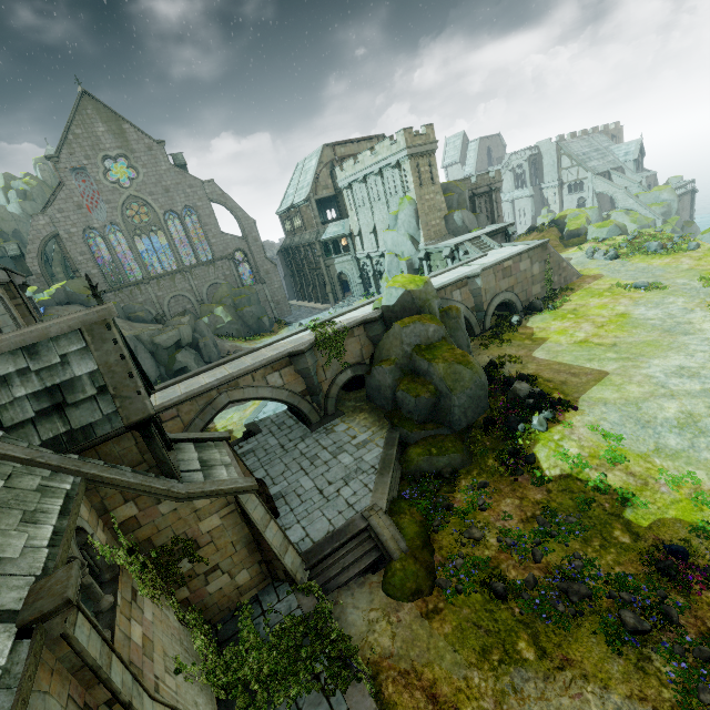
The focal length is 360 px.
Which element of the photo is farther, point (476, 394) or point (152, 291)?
point (152, 291)

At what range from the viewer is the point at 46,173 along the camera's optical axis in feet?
204

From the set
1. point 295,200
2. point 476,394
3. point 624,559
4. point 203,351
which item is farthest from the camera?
point 295,200

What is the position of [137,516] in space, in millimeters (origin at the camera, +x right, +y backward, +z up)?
(-5997, -9766, -4440)

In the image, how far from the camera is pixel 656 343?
64.9 feet

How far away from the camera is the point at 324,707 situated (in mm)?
8758

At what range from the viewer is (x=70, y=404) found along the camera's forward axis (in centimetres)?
961

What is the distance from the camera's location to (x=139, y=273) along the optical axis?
79.0 m

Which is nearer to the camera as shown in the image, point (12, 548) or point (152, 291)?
point (12, 548)

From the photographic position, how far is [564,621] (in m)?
10.0

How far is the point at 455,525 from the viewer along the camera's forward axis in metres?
13.9

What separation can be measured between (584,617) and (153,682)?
36.2 ft

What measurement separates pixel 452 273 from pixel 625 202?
165ft

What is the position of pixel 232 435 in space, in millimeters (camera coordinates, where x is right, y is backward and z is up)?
(-8708, -25219, -5714)

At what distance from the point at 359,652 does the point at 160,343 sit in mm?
30894

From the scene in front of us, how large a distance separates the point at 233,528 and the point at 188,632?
115 inches

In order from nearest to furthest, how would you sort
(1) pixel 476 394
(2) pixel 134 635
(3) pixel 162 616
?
(2) pixel 134 635
(3) pixel 162 616
(1) pixel 476 394

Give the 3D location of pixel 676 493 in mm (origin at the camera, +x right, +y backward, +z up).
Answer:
(11139, -12312, -4790)

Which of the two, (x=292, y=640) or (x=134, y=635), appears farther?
(x=292, y=640)

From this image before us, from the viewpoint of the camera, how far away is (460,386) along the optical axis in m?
17.3

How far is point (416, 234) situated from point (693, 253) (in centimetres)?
2407

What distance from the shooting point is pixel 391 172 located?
121ft

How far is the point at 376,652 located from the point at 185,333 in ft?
109
